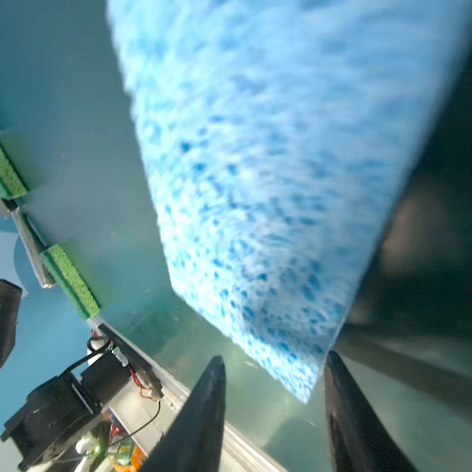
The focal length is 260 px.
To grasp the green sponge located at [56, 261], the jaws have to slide left.
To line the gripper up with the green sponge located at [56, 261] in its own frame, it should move 317 millimetres to the left and 136 millimetres down.
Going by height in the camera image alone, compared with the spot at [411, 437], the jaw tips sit higher.
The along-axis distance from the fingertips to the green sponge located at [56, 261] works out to 261 millimetres.
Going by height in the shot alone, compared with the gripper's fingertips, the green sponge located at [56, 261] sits higher.
